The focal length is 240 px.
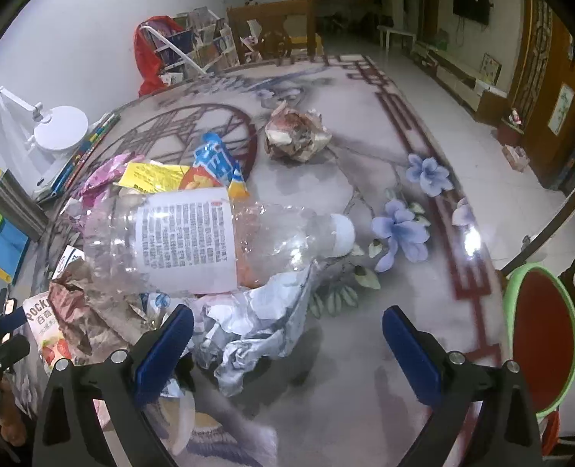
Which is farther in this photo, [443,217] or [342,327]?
[443,217]

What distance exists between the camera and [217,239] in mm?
112

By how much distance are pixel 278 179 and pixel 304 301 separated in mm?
151

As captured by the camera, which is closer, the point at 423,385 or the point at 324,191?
the point at 423,385

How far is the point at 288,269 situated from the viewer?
0.127 meters

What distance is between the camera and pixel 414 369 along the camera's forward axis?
70mm

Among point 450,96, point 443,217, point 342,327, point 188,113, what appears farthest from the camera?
point 450,96

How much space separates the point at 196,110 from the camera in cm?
38.1

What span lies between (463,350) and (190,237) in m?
0.199

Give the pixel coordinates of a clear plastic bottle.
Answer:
(211, 242)

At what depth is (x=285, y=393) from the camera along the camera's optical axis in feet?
0.432

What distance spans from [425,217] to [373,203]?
52 millimetres

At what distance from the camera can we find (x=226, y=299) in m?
0.121

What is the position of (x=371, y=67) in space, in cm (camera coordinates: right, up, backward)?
(19.2, 38.5, -41.9)

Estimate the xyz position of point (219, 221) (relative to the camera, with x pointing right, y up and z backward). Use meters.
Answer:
(-0.034, 0.006, -0.114)

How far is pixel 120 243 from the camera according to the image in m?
0.099

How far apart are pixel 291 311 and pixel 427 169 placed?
0.725ft

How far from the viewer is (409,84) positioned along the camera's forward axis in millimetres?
1973
